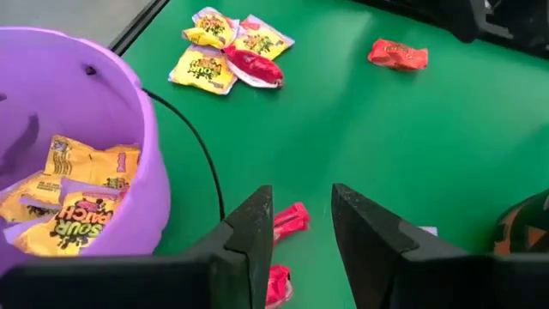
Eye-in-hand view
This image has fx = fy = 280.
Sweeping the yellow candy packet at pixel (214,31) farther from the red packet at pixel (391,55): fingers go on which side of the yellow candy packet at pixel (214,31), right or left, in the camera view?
Right.
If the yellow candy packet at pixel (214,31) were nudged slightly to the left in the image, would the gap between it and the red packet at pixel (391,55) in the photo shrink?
No.
